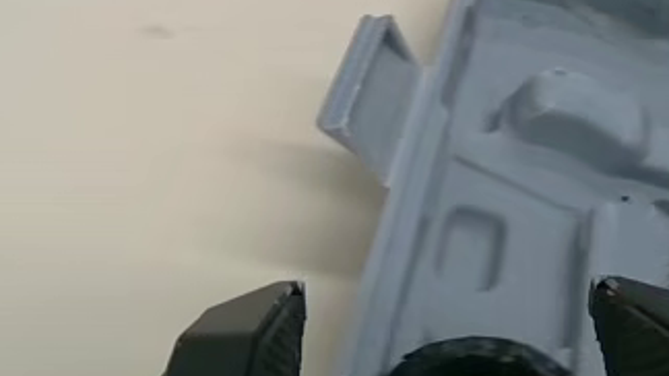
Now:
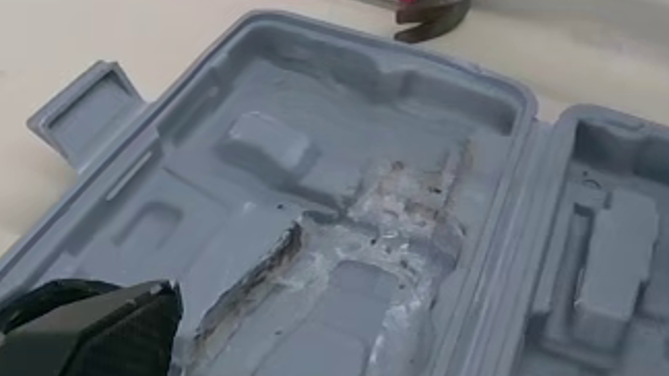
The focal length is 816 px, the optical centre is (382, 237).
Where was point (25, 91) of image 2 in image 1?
[210, 56]
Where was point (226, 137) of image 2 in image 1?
[526, 106]
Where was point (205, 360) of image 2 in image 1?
out of view
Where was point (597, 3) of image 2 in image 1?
out of view
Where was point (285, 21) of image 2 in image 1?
out of view
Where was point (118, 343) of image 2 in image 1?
on the gripper
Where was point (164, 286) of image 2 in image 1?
on the gripper
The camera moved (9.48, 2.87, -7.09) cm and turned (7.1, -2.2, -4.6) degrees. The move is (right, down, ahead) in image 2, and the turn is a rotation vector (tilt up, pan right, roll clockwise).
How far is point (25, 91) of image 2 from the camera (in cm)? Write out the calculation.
In image 1: (210, 56)
Lens distortion: small
Corrected for the turn = (210, 56) rotated by (-7.1, 2.2, 4.6) degrees = (256, 149)
Disparity in x = 256 - 25 = 231 px
Pixels from centre = 256 - 382 = -126 px
Depth = (focal length × move right - pixels from centre × move ahead) / disparity = (816 × 9.48 - (-126) × (-7.09)) / 231 = (7735.68 - 893.34) / 231 = 6842.34 / 231 = 29.6 cm
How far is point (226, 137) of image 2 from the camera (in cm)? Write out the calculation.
In image 1: (526, 106)
Lens distortion: small
Corrected for the turn = (526, 106) rotated by (-7.1, 2.2, 4.6) degrees = (563, 221)
Disparity in x = 563 - 226 = 337 px
Pixels from centre = 563 - 382 = 181 px
Depth = (focal length × move right - pixels from centre × move ahead) / disparity = (816 × 9.48 - 181 × (-7.09)) / 337 = (7735.68 - (-1283.29)) / 337 = 9018.97 / 337 = 26.8 cm
